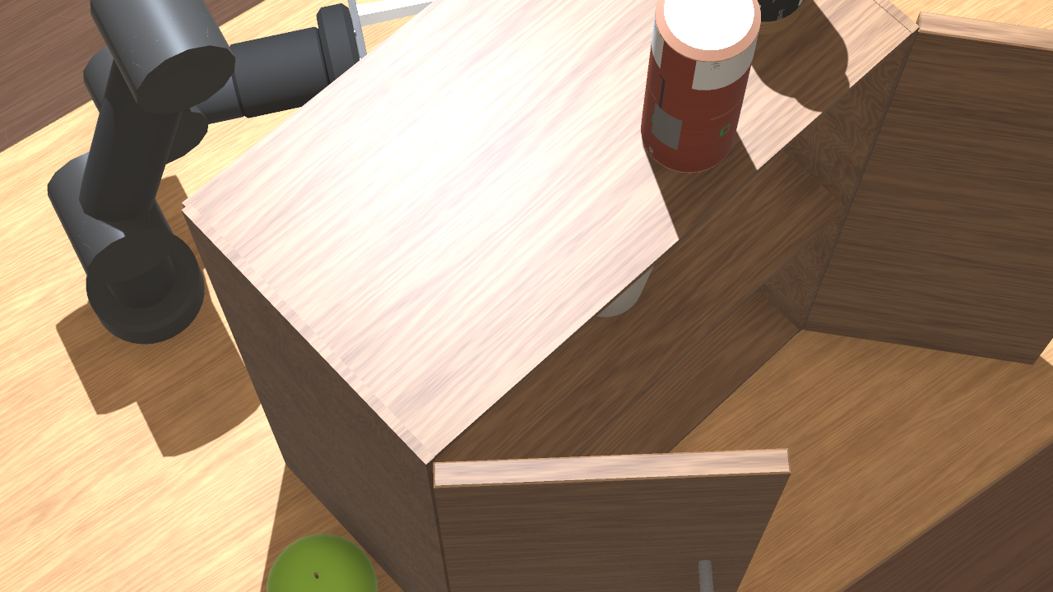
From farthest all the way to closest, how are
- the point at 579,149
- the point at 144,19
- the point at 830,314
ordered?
the point at 830,314
the point at 144,19
the point at 579,149

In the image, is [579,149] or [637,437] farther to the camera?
[637,437]

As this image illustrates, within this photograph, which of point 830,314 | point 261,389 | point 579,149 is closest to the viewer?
point 579,149

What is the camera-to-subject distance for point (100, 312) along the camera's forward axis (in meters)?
1.489

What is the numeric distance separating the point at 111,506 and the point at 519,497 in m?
0.574

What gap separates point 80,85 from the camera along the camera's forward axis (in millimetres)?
2351

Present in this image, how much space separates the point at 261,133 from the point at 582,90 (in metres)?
0.591

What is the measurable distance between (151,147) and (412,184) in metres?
0.316

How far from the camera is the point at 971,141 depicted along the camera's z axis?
118.0 centimetres

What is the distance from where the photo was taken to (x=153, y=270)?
4.733ft

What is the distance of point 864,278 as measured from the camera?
1402 millimetres

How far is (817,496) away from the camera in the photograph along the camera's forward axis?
1466 millimetres

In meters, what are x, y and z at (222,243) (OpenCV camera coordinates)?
(-0.168, -0.029, 1.020)

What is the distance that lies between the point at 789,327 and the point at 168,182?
537 mm

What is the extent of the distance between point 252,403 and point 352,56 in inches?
11.98

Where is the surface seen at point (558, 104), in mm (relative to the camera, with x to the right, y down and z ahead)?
(18, -109, 1053)

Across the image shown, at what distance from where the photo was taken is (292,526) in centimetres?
145.7

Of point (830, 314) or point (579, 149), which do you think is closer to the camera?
point (579, 149)

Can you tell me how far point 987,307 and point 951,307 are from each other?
0.028 m

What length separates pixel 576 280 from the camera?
3.321 feet

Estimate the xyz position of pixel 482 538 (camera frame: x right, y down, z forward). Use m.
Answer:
(-0.025, 0.140, 1.068)

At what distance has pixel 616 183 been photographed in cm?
103.4

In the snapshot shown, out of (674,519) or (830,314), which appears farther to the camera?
(830,314)
